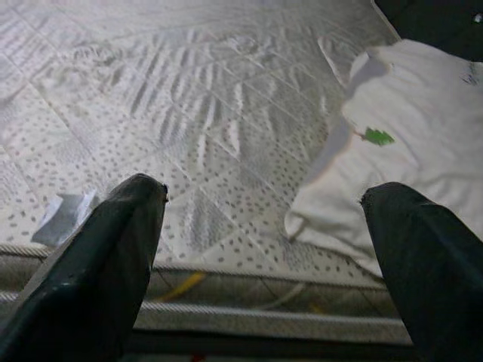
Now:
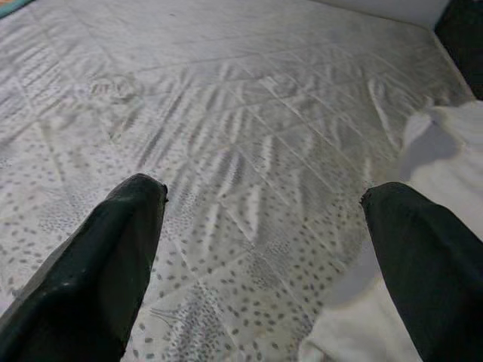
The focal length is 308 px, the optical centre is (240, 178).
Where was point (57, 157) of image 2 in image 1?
[58, 110]
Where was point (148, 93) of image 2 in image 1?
[126, 55]
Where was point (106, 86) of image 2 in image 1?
[86, 52]
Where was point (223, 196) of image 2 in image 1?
[208, 129]
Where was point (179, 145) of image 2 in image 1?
[164, 94]
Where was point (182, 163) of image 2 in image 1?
[168, 107]
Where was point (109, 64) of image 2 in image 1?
[84, 34]
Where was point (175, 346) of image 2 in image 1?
[189, 229]
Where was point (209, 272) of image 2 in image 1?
[206, 180]
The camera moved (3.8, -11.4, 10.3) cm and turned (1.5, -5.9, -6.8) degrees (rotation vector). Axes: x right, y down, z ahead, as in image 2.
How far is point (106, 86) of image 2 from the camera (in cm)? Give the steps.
Match in image 1: (86, 52)
Lens distortion: small
Without the rotation = (86, 52) rotated by (-1.5, 5.9, 6.8) degrees = (140, 52)
Parallax in x = 140 − 106 = 34 px
Pixels from centre = 140 − 240 = -100 px
Depth = (focal length × move right − pixels from centre × move ahead) ÷ parallax = (308 × 3.8 − (-100) × 10.3) ÷ 34 = (1170.4 − (-1030)) ÷ 34 = 2200.4 ÷ 34 = 64.7 cm
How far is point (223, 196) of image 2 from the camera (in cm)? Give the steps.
Match in image 1: (208, 129)
Lens distortion: small
Without the rotation = (208, 129) rotated by (-1.5, 5.9, 6.8) degrees = (245, 136)
Parallax in y = 136 − 196 = -60 px
Pixels from centre = 136 − 178 = -42 px
Depth = (focal length × move down − pixels from centre × move ahead) ÷ parallax = (308 × (-11.4) − (-42) × 10.3) ÷ (-60) = (-3511.2 − (-432.6)) ÷ (-60) = -3078.6 ÷ (-60) = 51.3 cm
